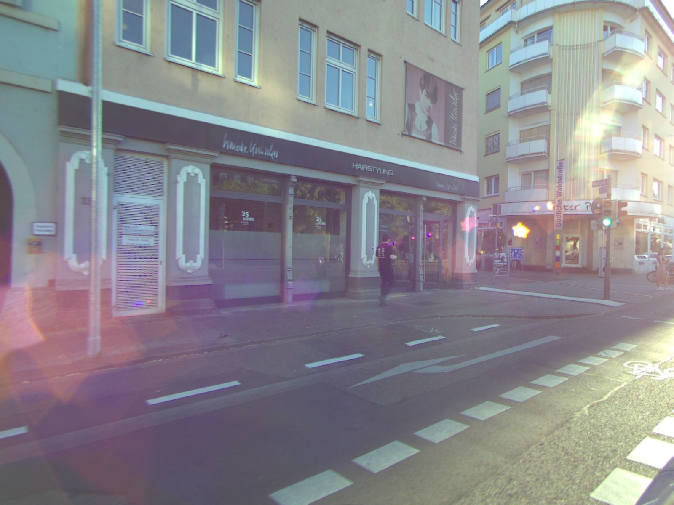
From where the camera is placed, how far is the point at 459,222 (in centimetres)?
1472

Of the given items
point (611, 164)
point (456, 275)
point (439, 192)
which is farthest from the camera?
point (611, 164)

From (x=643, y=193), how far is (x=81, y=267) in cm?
3186

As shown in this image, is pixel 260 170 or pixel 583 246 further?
pixel 583 246

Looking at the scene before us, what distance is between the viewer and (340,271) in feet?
37.8

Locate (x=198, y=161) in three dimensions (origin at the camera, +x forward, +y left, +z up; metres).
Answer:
(8.53, 2.80, 1.76)

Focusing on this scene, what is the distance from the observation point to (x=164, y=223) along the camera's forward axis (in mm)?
8378

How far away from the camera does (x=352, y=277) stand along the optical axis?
37.9 feet

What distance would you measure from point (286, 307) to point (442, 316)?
11.4ft

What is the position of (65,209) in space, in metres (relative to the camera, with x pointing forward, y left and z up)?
(7.12, 4.51, 0.69)

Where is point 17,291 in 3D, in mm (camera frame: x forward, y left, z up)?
(6768, 5019, -598)

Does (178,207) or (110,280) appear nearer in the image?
(110,280)

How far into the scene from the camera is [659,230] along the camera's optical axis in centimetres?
2992

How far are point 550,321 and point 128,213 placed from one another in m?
8.99

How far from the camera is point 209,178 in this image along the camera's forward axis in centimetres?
866

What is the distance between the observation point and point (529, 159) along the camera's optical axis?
93.7 ft

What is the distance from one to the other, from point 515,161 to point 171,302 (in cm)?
2716

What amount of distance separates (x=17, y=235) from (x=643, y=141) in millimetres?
31929

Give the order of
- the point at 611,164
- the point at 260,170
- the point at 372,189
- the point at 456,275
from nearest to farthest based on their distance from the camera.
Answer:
the point at 260,170 → the point at 372,189 → the point at 456,275 → the point at 611,164

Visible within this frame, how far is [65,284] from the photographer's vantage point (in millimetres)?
7101

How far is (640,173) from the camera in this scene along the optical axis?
26.8 metres

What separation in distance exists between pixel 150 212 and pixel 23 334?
279 centimetres
